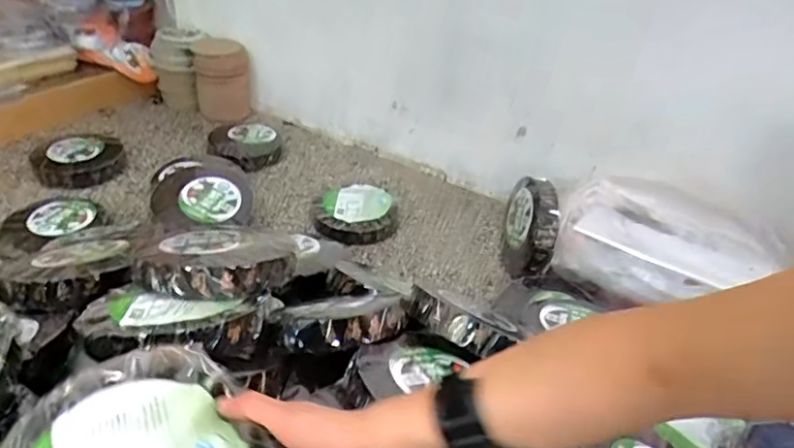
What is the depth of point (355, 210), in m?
1.235
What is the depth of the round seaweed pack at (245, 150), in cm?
146.4
